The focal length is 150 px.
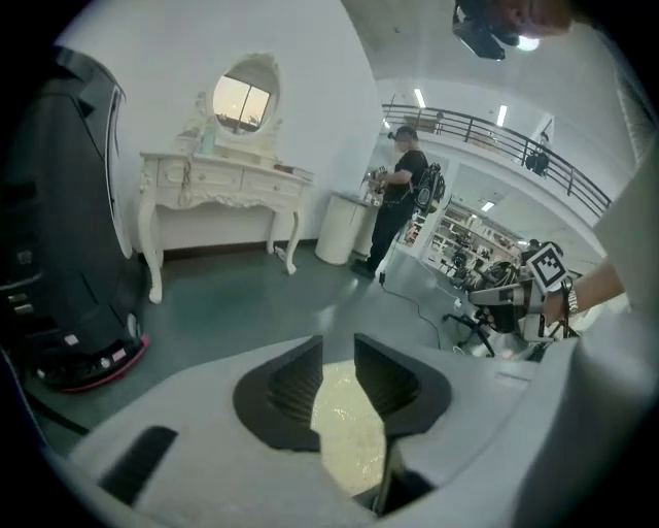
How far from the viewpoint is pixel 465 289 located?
2.296 metres

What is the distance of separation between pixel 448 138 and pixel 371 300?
3.527 m

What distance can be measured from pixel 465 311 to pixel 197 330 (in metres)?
2.641

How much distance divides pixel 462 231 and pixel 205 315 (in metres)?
4.033

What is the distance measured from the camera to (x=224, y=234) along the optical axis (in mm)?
1104

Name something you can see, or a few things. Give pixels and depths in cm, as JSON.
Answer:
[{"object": "dressing table", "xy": [221, 178], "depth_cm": 59.4}]

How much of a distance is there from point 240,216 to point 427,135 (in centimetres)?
377.4

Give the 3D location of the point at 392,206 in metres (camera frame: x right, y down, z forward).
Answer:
(0.549, -0.497, 1.268)

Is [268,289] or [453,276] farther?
[453,276]

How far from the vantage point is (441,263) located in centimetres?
304.0

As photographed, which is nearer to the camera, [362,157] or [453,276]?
[362,157]

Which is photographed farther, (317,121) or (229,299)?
(317,121)

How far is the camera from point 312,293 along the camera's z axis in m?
1.136

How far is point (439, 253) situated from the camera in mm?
3034

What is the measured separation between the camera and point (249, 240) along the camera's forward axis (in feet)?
4.270

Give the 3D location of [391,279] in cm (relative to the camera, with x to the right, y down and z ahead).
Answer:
(73.4, 19.7, 177.8)

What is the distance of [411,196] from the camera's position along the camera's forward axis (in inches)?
47.30

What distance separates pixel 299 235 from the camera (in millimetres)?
1140
